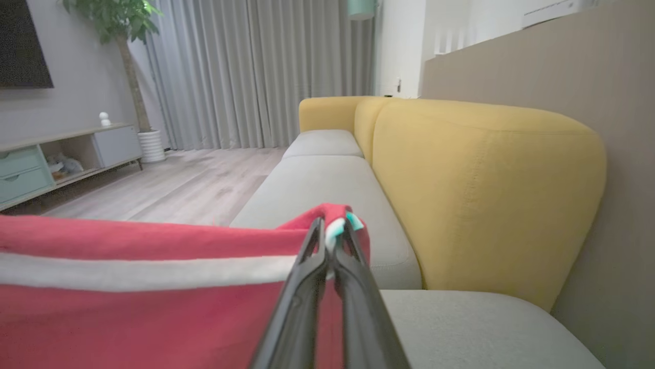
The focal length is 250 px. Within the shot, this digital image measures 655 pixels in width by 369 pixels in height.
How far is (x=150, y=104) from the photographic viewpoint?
324.0cm

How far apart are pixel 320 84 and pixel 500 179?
3.350 meters

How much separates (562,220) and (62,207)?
9.325 feet

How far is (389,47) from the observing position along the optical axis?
7.910 feet

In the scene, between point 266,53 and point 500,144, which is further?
point 266,53

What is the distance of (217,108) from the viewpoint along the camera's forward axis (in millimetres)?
3510

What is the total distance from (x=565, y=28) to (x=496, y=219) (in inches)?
20.66

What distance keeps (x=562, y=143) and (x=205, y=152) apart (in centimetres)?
374.5

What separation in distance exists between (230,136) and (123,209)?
2.146 metres

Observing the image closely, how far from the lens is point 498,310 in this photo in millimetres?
440

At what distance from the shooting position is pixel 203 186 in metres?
2.208

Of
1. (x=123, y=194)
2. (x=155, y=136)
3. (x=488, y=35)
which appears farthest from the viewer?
(x=155, y=136)

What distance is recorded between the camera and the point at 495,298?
47.8cm

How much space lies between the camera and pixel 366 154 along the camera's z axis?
1.690 m

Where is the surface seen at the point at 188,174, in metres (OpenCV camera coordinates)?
(-1.415, -0.321, 2.556)

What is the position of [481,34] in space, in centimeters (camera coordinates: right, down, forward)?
(83.7, -93.4, 133.8)

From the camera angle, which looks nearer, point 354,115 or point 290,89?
point 354,115

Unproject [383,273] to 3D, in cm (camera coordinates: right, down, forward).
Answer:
(13.3, 16.3, 61.3)

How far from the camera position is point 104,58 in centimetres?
263.2

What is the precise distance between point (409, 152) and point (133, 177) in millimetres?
2784

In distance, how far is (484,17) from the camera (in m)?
1.301

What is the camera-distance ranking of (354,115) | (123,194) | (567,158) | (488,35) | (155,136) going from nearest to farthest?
1. (567,158)
2. (488,35)
3. (123,194)
4. (354,115)
5. (155,136)

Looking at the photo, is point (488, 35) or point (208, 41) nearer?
point (488, 35)
